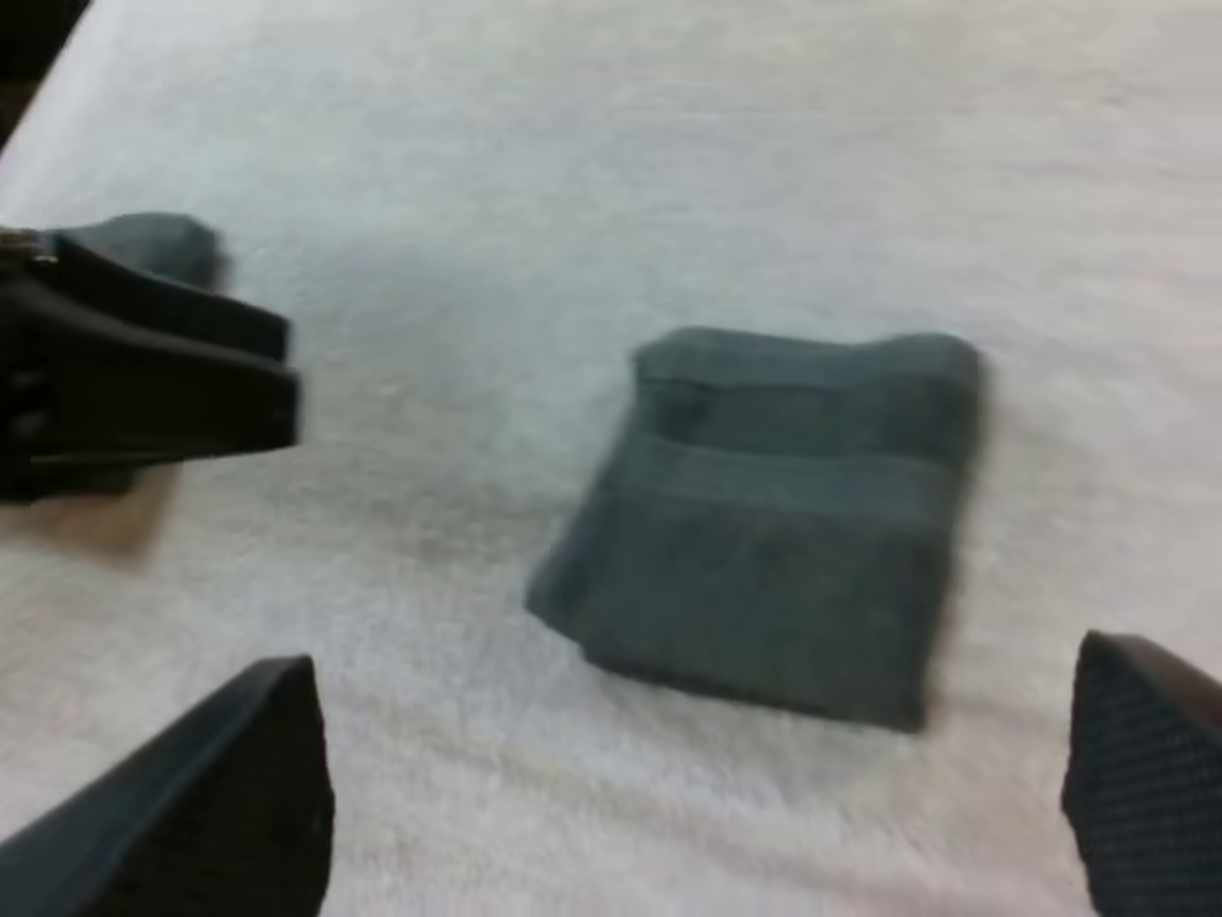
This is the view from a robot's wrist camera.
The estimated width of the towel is 14.6 centimeters.
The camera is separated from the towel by 44.6 centimeters.
